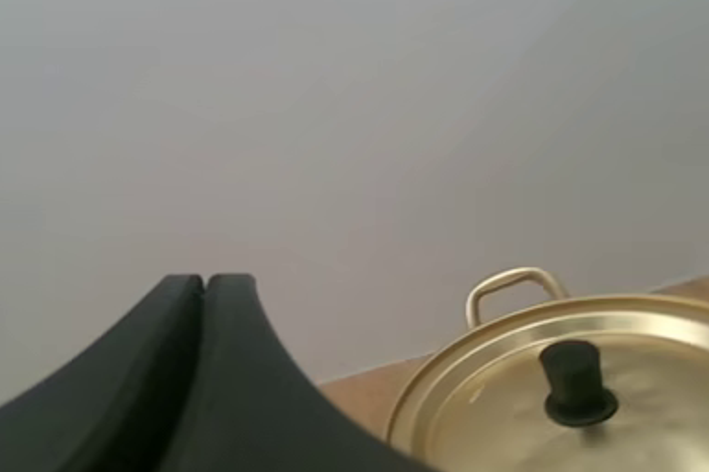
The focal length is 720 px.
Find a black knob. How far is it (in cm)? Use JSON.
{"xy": [579, 401], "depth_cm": 27.6}
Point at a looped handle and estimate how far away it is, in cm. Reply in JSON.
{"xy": [525, 273], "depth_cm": 37.8}
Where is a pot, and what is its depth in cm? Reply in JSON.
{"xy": [632, 443], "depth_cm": 25.8}
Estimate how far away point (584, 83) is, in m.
0.46
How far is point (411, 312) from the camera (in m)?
0.50
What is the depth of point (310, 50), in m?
0.46
